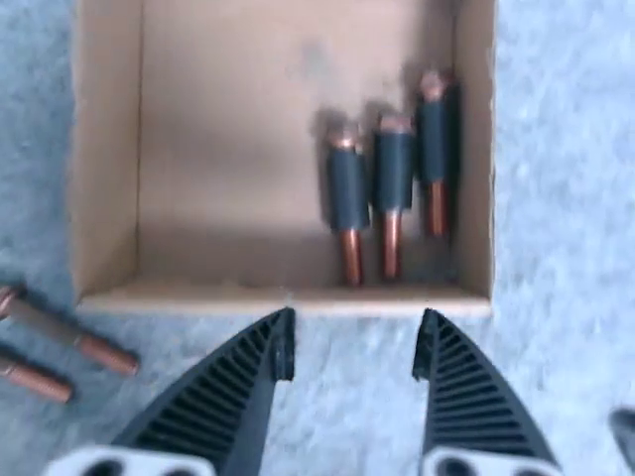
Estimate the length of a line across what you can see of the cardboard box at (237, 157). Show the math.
Real size ≈ 15.4 cm
Opposite edges: (72, 157), (491, 157)
Size in pixels = 491 - 72 = 419 px
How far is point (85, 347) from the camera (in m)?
0.20
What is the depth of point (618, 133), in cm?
21.5
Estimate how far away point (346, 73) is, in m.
0.21
